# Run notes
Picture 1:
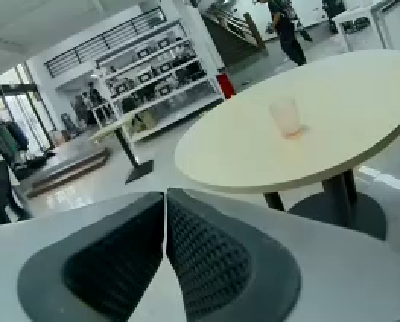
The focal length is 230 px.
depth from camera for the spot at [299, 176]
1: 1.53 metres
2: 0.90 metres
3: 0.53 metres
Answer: 3
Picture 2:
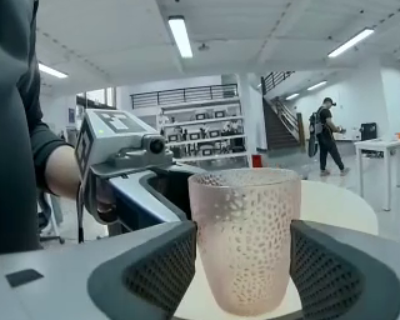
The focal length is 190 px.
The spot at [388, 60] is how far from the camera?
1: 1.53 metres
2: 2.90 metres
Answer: 2
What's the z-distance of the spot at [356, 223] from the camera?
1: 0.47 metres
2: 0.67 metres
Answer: 1
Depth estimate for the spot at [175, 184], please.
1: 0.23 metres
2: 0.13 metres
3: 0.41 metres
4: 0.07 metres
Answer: 1
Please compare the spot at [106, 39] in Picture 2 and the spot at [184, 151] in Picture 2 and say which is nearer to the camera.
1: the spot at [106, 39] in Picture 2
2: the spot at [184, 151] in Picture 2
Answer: 1
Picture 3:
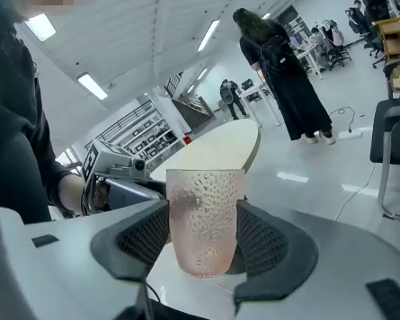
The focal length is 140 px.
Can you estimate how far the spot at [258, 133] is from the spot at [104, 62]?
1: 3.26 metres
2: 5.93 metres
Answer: 1
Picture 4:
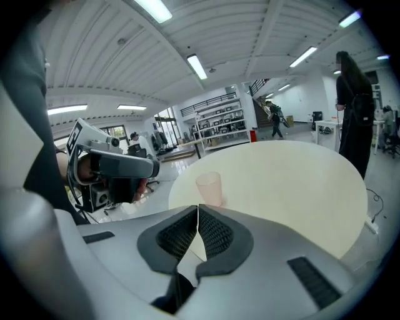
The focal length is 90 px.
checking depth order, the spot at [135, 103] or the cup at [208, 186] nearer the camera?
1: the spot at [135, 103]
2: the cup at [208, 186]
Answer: 2
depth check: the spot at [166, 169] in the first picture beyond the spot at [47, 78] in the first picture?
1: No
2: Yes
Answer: 1
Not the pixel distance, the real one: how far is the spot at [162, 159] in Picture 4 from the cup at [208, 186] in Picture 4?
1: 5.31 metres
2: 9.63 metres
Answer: 1
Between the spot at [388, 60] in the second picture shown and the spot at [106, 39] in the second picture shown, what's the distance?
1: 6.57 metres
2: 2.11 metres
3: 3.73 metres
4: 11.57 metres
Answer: 1
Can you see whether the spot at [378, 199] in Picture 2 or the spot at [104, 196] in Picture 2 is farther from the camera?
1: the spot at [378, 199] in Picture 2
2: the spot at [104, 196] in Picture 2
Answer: 1
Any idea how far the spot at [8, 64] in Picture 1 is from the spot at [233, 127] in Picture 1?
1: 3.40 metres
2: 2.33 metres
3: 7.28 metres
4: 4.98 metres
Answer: 4
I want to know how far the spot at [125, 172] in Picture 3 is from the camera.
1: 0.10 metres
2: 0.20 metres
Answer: 2
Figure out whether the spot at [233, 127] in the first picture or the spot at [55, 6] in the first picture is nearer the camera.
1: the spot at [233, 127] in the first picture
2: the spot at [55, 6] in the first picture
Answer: 1
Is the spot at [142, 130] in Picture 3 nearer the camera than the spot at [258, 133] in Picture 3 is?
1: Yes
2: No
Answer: 2
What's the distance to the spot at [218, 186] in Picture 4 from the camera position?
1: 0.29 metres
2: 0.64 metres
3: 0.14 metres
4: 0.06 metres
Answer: 1
